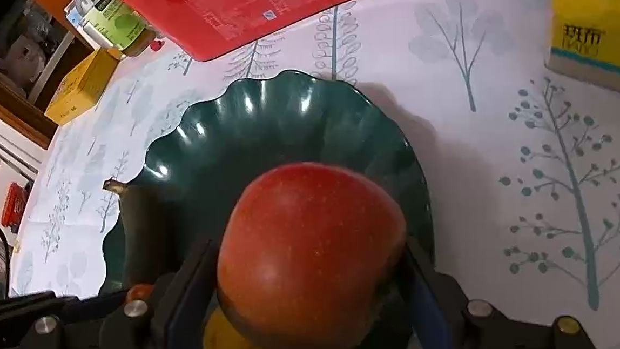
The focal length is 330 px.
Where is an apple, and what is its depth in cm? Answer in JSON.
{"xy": [312, 241], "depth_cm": 8.8}
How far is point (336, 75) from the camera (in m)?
0.24
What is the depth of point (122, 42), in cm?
44.3
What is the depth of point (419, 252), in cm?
10.4
